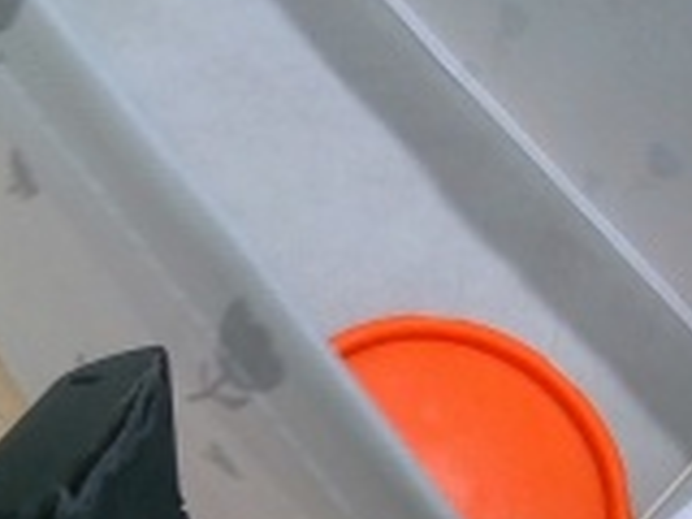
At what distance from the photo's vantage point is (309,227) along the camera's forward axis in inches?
16.81

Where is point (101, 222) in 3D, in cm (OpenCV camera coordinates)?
(-5.1, -0.7, 20.4)

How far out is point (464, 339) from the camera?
1.205ft

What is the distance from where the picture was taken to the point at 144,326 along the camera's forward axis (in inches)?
8.27

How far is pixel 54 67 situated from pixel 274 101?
0.864ft

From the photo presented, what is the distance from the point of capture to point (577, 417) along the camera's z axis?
0.36 meters

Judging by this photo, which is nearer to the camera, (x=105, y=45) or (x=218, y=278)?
(x=218, y=278)

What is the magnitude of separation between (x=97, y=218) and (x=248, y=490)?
68 millimetres

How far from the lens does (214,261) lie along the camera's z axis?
0.597 ft

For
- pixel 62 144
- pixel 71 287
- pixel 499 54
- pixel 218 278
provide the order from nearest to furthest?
1. pixel 218 278
2. pixel 62 144
3. pixel 71 287
4. pixel 499 54

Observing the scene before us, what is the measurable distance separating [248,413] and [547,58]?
1.051 ft

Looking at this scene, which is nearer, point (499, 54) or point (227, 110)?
point (227, 110)

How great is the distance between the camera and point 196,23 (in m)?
0.47

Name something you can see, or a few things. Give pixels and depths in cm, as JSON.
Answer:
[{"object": "orange disc", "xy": [482, 464], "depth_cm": 34.0}]

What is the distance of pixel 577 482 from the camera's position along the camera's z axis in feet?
1.12

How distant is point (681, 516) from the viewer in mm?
388

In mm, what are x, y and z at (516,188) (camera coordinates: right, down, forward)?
(85, -35, 468)
